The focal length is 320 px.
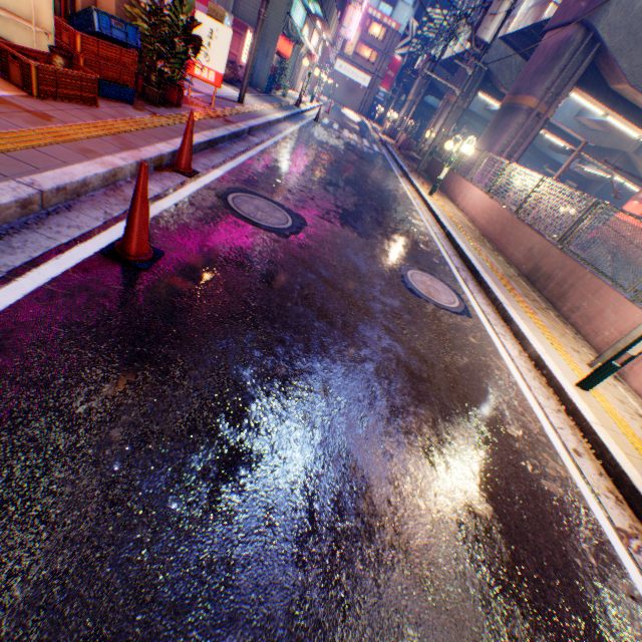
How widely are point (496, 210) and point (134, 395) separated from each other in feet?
40.6

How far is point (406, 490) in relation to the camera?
7.60 feet

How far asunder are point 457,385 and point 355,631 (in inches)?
103

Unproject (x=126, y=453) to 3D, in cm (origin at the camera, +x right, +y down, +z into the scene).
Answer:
(-105, 72, 174)

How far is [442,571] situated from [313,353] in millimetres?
1813

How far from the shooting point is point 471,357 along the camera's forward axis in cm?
434

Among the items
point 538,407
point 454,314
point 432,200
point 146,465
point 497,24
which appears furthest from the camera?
point 497,24

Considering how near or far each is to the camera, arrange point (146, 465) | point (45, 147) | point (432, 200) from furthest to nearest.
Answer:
1. point (432, 200)
2. point (45, 147)
3. point (146, 465)

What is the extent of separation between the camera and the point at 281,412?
2363 millimetres

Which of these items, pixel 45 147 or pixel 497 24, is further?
pixel 497 24

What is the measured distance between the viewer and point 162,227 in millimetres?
3551

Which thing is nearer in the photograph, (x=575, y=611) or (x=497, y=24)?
(x=575, y=611)

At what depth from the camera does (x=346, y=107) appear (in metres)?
54.0

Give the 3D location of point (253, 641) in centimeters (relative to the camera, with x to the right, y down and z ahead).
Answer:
(-30, 140, 140)

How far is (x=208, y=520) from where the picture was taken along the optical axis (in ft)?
5.47

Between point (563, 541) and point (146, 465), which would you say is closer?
point (146, 465)

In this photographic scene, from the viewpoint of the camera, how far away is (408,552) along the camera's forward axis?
78.0 inches

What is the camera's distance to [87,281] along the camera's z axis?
2527mm

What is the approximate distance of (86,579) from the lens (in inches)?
52.4

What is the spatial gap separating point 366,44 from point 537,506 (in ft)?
216

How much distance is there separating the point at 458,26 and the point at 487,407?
1955cm

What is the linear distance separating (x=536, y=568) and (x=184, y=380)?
111 inches

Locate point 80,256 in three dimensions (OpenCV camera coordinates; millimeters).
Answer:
(-2022, -544, 2701)
